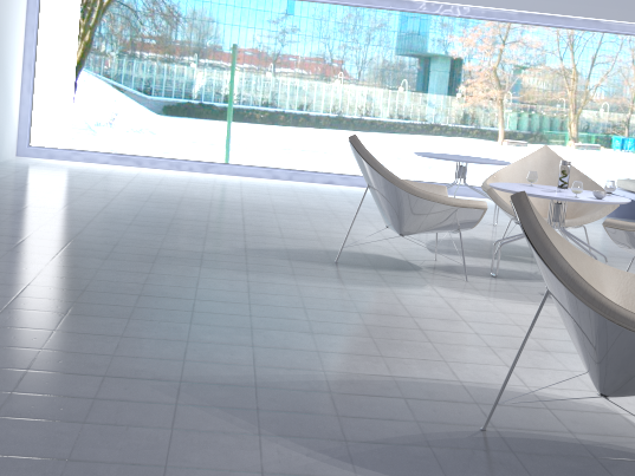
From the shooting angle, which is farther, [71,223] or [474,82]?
[474,82]

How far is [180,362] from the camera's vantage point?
3730 millimetres

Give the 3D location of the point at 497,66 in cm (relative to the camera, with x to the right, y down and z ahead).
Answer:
(218, -208, 1266)

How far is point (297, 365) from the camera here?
3.84m

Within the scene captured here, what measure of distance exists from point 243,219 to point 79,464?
502cm

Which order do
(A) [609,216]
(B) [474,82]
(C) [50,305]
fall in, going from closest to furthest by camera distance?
(C) [50,305] → (A) [609,216] → (B) [474,82]

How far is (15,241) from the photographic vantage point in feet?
19.0

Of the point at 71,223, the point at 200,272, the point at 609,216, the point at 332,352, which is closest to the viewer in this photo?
the point at 332,352

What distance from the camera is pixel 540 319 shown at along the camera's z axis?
5106 mm

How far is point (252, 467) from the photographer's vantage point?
2.80 meters

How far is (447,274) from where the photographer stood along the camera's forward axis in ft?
20.1

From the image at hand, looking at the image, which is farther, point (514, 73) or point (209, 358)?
point (514, 73)

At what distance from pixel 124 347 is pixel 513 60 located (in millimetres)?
9692

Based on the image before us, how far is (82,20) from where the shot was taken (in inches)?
480

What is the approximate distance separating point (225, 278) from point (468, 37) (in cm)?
803

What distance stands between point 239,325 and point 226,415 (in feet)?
3.87

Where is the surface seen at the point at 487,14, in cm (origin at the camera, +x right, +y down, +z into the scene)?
(179, -235, 1093)

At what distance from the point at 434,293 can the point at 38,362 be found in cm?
249

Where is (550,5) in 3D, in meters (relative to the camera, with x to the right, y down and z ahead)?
(2.43, -2.43, 10.83)

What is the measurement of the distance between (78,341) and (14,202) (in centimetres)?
375

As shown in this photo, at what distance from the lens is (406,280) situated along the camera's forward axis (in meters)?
5.80

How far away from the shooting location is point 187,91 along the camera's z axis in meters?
12.4

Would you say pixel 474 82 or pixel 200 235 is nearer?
pixel 200 235
